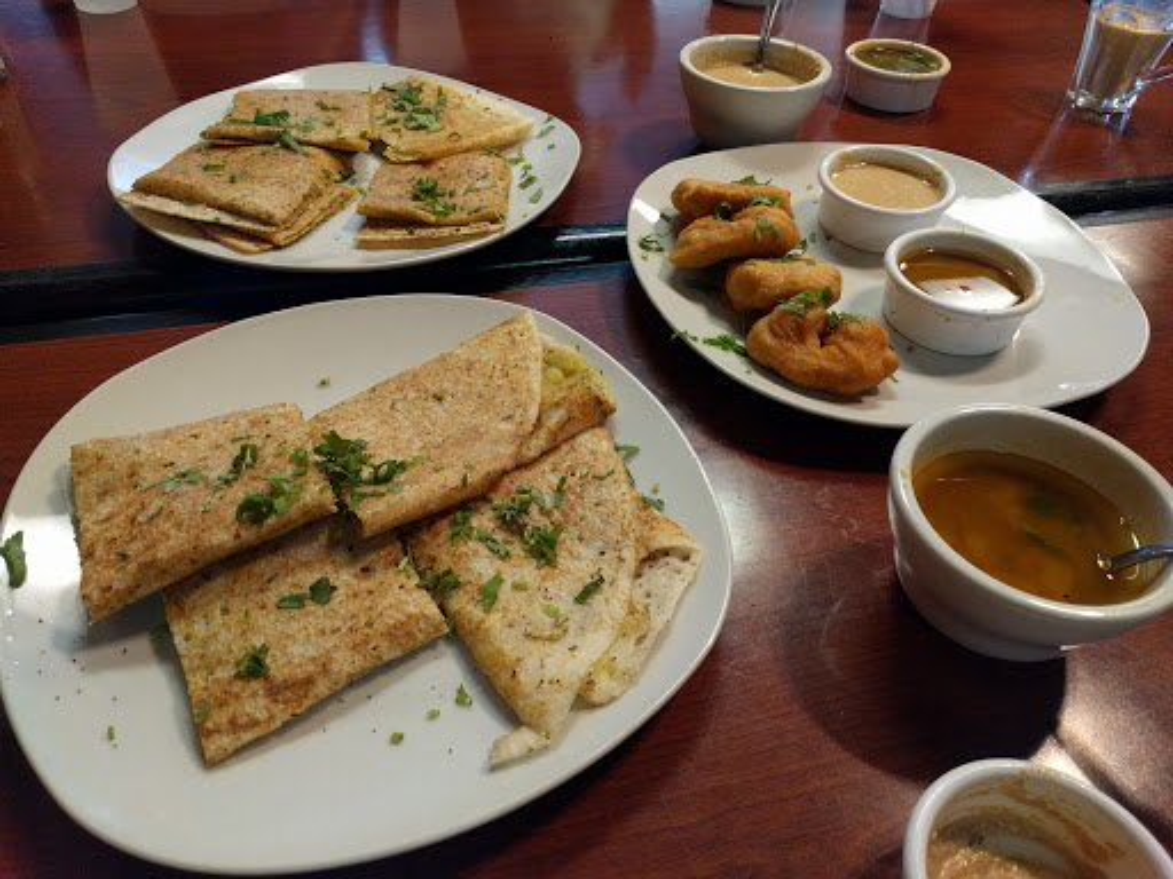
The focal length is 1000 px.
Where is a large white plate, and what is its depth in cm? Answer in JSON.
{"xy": [926, 378], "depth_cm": 46.2}
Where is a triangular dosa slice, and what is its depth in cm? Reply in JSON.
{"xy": [539, 577], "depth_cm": 37.1}
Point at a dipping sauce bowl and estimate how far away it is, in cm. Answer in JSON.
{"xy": [958, 296], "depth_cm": 47.8}
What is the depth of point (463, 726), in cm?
33.8
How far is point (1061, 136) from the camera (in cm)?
67.1
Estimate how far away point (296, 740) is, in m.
0.334
